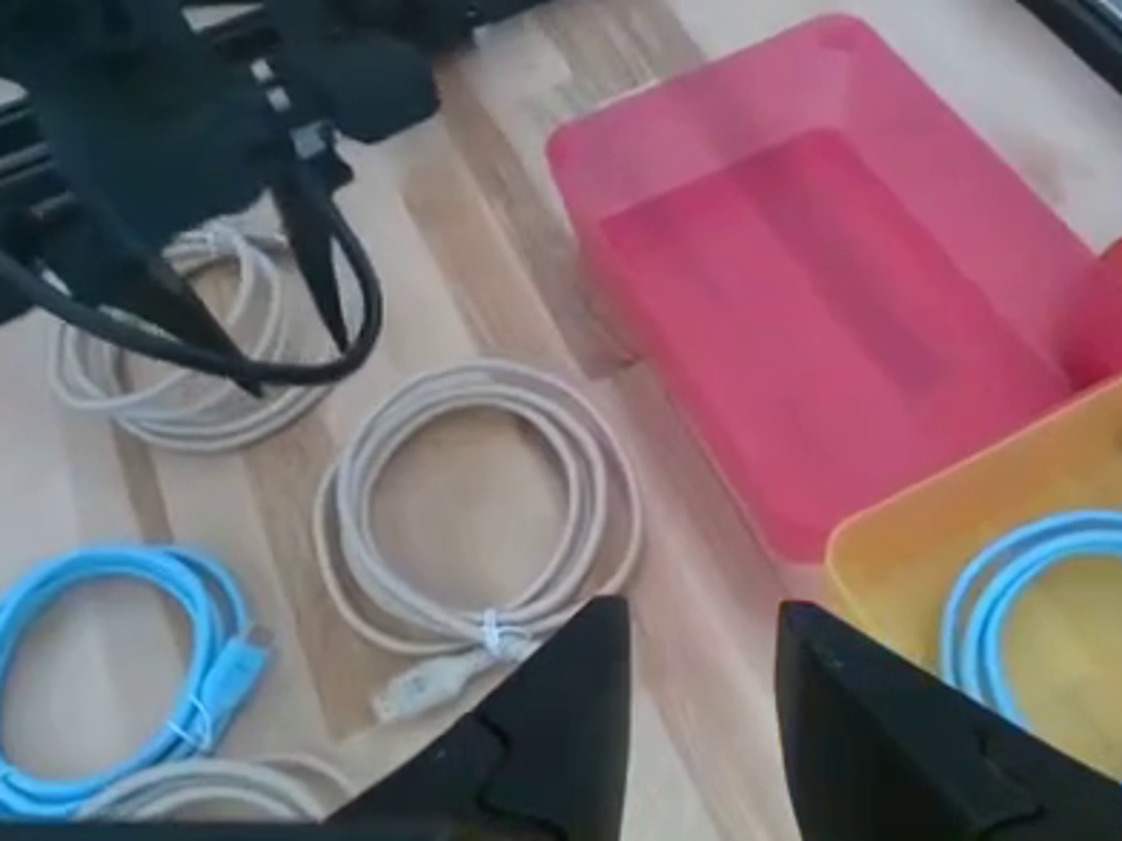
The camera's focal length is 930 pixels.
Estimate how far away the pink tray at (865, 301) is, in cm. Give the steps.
Actual size ≈ 19.2 cm
Edge pixels: (656, 362), (997, 158)
Size in the image = sqrt((997 - 656)^2 + (362 - 158)^2) = 397 px
Distance from the camera = focal length * actual size / size in the image = 930 * 19.2 / 397 = 45.0 cm
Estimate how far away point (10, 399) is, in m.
0.511
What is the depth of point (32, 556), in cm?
46.5
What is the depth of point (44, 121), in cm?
26.9
